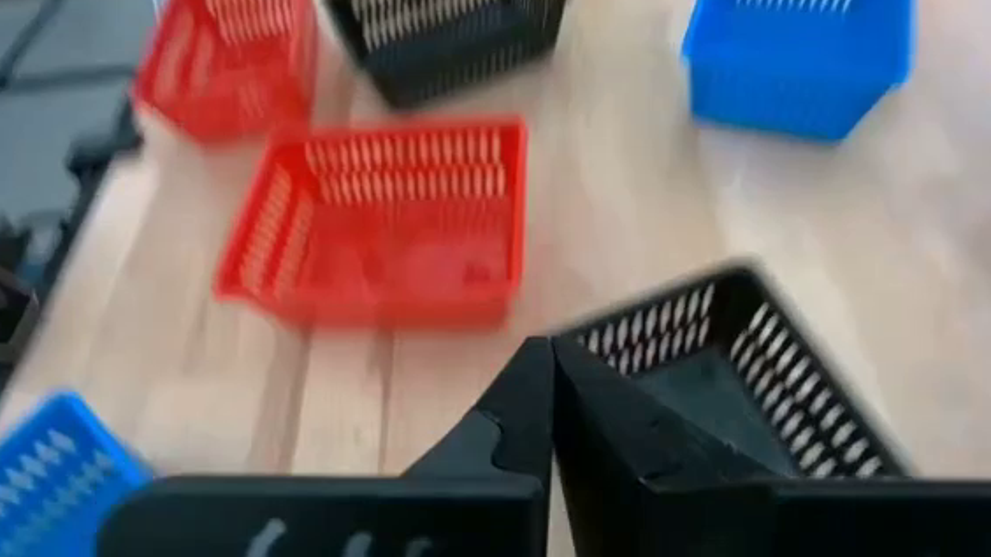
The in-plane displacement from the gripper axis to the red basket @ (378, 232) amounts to 8.1 cm left and 4.9 cm down.
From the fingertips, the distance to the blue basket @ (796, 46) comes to 38.2 cm.
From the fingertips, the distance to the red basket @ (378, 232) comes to 25.5 cm.
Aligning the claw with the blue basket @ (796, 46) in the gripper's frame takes 19.8 cm right and 5.9 cm up.
